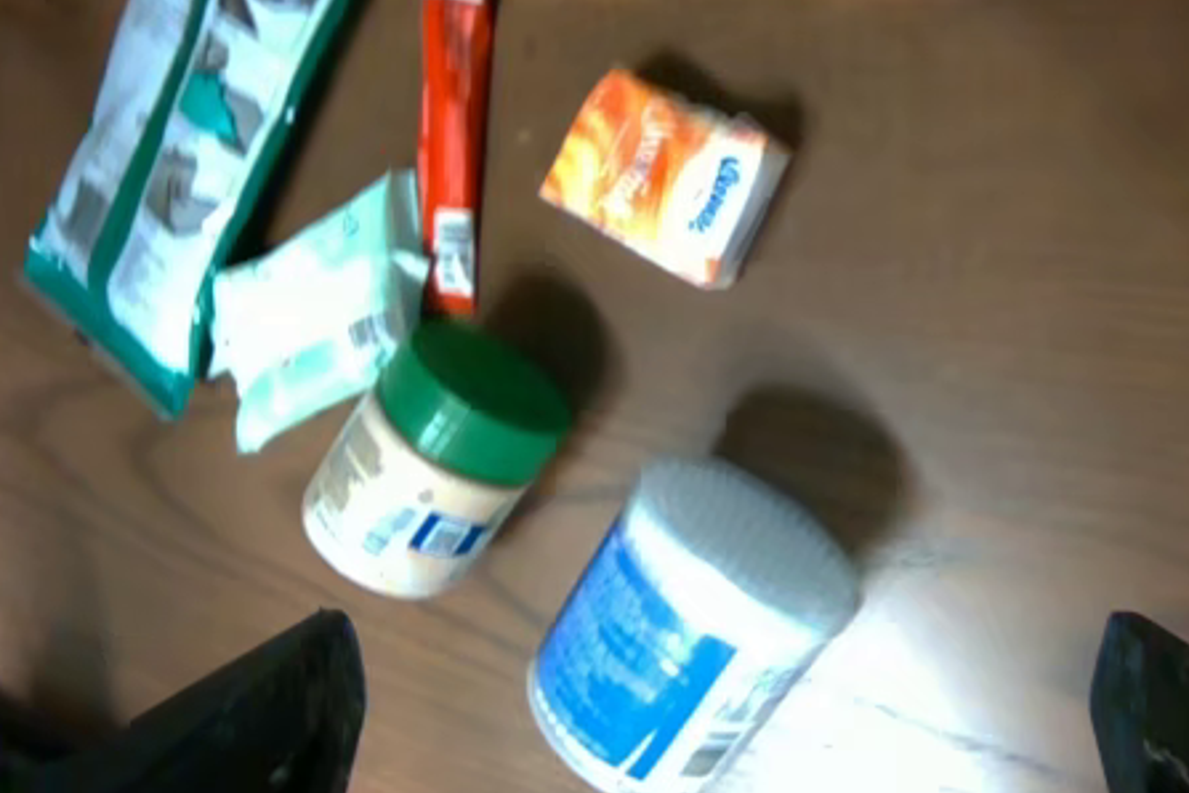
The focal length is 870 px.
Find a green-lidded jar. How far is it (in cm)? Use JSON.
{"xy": [450, 435], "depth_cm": 28.3}
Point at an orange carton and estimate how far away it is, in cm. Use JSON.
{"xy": [663, 174], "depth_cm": 28.3}
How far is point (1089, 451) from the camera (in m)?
0.270
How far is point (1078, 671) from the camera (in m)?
0.274
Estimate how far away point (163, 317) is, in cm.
38.9
